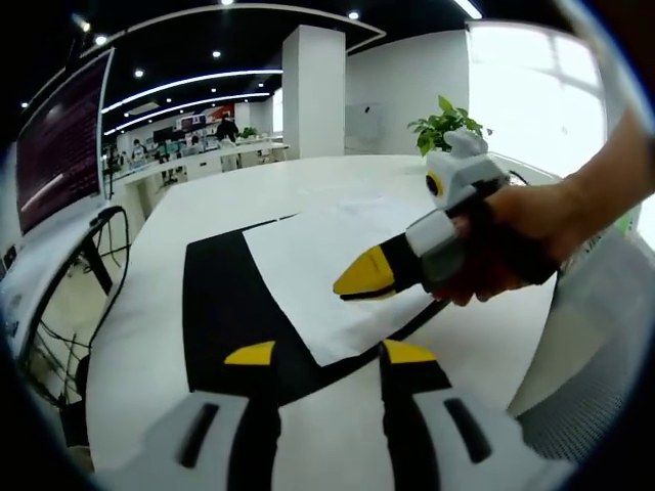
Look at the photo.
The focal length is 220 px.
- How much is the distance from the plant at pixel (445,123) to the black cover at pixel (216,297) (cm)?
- 105.7 cm.
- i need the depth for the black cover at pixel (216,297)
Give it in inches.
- 9.1 in.
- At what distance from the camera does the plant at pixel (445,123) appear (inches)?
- 30.1 in.
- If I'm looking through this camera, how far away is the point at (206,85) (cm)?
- 395.9 cm.
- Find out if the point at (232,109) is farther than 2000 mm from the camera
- Yes.
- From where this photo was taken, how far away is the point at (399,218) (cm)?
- 39.4 cm.
